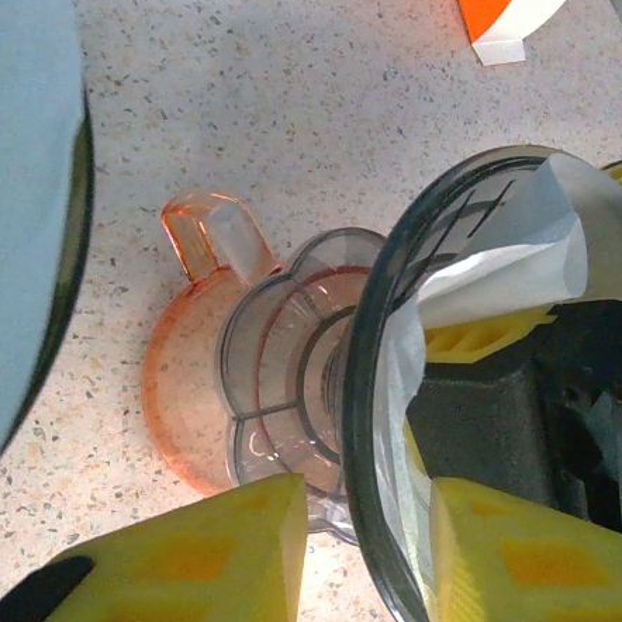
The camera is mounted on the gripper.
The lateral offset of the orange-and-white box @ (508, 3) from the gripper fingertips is 8.0 cm right.
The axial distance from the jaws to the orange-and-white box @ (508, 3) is 29.7 cm.
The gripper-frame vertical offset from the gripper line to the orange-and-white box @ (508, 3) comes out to 8.5 cm up.
